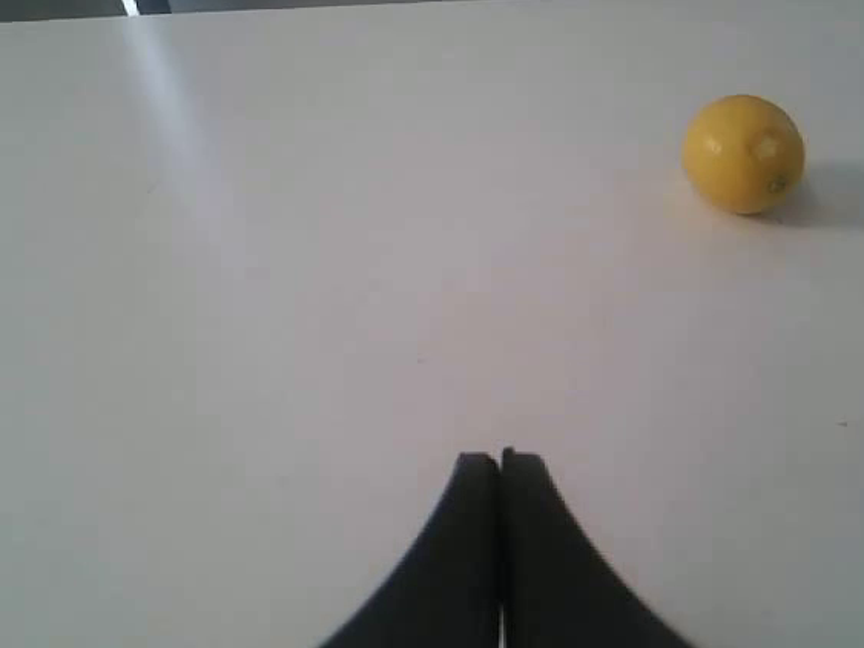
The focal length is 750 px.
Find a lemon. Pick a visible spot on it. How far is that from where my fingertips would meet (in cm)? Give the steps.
Where the fingertips would meet: at (499, 508), depth ≈ 12.0 cm
Lemon: at (745, 148), depth ≈ 37.7 cm
Ahead = object depth - fingertip depth = 37.7 - 12.0 = 25.7 cm
Right of the fingertips ≈ 12.6 cm
Down from the fingertips ≈ -11.1 cm
Total distance = √(ahead² + right² + down²) = √(25.7² + 12.6² + (-11.1)²) = 30.7 cm
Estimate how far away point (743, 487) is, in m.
0.28
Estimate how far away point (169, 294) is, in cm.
39.4
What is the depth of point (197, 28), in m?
0.69
